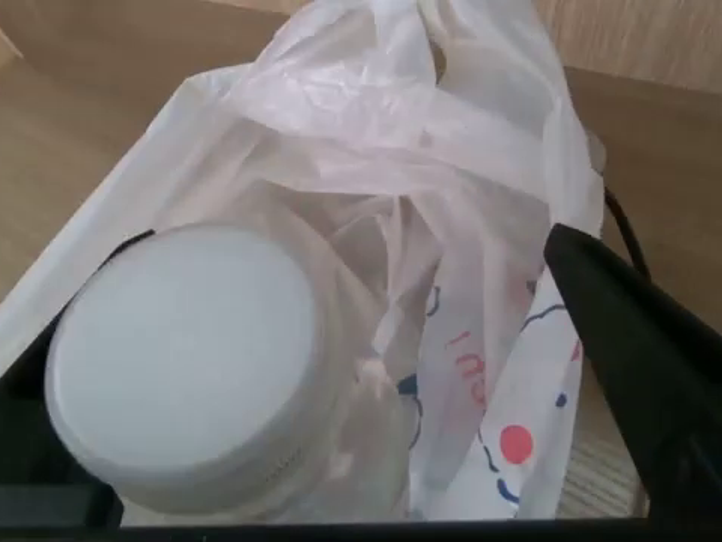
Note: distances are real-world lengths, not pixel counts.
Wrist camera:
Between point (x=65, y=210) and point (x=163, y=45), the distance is 216 millimetres.
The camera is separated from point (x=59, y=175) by 381 millimetres.
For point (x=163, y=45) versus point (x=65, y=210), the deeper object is point (x=163, y=45).
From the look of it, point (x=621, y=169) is 292 millimetres from the camera.
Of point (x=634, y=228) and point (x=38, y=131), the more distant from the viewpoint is point (x=38, y=131).
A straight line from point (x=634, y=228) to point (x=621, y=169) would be 42 millimetres long.
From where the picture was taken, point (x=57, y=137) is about 412 millimetres away.
